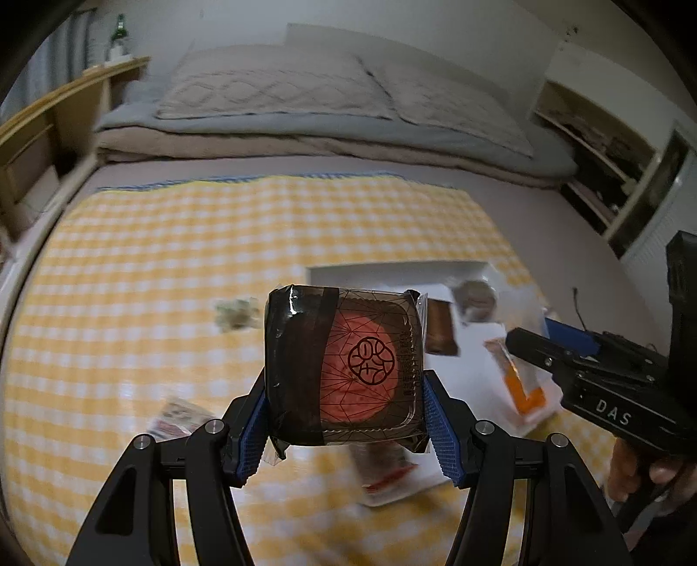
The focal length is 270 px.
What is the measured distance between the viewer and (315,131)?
0.619 m

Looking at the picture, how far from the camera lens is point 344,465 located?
0.768ft

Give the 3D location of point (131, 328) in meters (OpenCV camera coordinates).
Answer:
(-0.280, 0.031, 0.267)

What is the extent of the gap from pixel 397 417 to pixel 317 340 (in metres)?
0.039

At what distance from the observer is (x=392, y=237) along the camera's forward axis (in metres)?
0.452

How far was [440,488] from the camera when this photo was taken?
0.226m

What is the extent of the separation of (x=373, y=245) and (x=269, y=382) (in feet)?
1.217

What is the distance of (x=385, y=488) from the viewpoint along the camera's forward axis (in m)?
0.223

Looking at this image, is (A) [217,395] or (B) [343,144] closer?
(A) [217,395]

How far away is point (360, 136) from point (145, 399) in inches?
29.93

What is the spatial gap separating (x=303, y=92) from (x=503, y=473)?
34.26 inches

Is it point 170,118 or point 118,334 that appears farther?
point 170,118

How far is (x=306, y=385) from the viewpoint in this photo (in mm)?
87

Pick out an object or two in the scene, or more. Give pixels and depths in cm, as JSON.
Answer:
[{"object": "blurred printed packet", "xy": [179, 418], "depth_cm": 22.6}, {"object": "yellow-white checked cloth", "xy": [174, 244], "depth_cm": 36.4}, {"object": "square dark glossy snack pack", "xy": [343, 365], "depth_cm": 9.1}]

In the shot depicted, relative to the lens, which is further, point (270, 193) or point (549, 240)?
point (549, 240)

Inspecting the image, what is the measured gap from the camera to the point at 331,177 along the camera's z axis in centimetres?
53.4

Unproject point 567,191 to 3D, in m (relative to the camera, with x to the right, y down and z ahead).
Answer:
(1.067, -0.552, 0.907)

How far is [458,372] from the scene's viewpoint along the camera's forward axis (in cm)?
30.3
